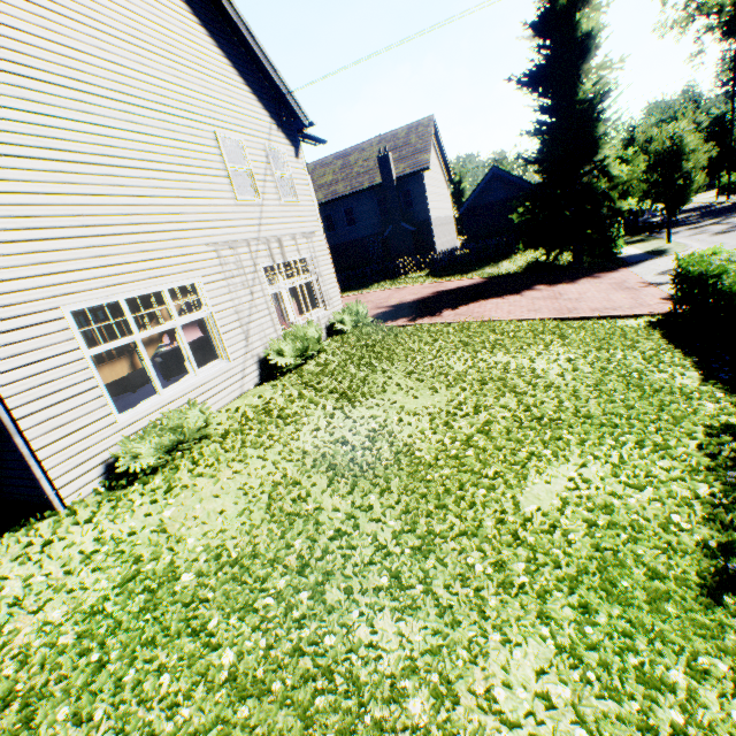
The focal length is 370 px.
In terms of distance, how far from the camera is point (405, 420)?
6.94 meters

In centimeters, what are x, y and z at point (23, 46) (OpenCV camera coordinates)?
(-523, -488, 559)

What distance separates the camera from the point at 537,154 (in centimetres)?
2025

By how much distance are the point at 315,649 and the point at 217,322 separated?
694 cm

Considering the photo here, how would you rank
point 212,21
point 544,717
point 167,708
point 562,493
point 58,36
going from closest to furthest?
point 544,717 → point 167,708 → point 562,493 → point 58,36 → point 212,21

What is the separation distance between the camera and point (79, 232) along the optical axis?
6051 millimetres

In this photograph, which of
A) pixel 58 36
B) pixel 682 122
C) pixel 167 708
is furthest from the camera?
pixel 682 122

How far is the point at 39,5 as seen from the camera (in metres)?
5.83

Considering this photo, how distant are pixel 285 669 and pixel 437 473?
305cm

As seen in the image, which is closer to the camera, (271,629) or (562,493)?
(271,629)

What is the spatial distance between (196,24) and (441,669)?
12946 mm

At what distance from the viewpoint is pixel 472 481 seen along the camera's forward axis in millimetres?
5172

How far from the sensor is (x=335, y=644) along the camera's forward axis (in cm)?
336

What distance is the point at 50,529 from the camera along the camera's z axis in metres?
5.05

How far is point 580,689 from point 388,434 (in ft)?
13.3

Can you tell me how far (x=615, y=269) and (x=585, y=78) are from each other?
9.48 meters

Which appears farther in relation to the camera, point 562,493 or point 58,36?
point 58,36

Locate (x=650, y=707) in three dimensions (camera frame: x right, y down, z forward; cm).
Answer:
(203, 244, 264)

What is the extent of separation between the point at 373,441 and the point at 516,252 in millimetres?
23776

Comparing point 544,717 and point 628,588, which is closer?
point 544,717

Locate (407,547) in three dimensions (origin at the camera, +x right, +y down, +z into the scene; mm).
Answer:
(459, 2080, 4254)

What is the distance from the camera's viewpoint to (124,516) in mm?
5141

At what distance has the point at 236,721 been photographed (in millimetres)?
2877
